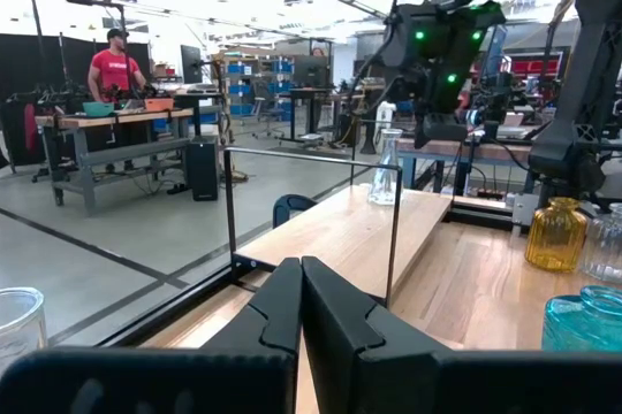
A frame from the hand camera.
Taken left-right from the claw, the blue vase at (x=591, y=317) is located 23.7 cm right.
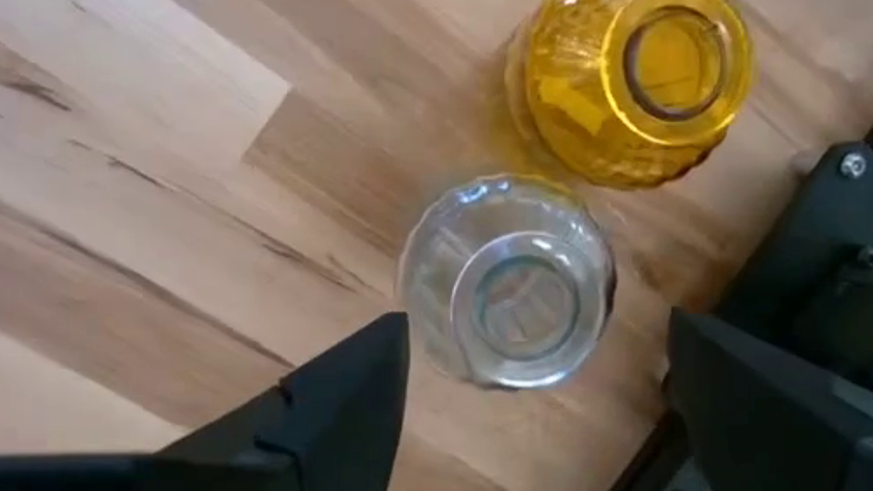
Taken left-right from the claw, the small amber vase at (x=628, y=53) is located 2.1 cm right.
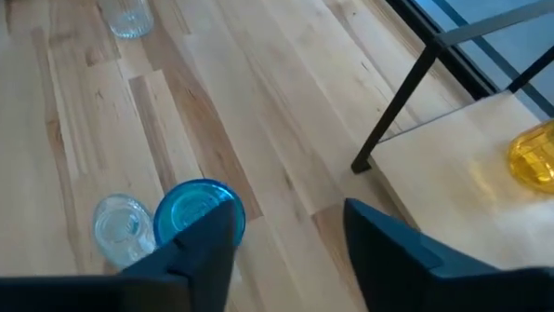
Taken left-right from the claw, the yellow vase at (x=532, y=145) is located 24.0 cm right.
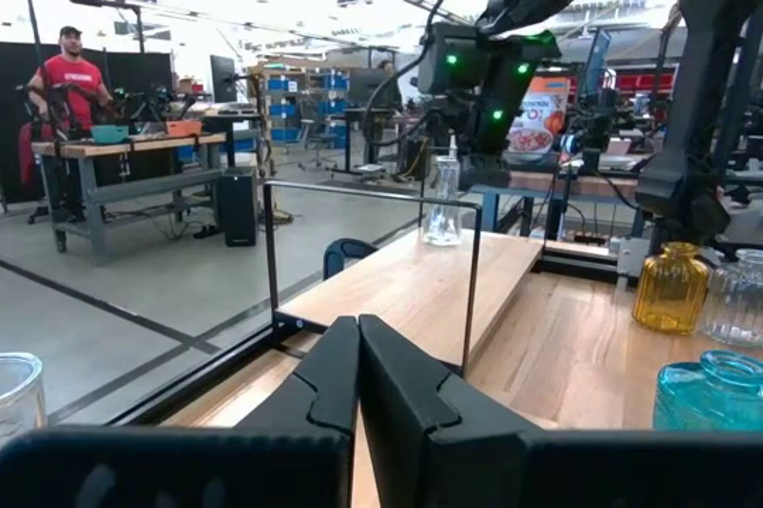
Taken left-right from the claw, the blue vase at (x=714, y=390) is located 23.7 cm right.
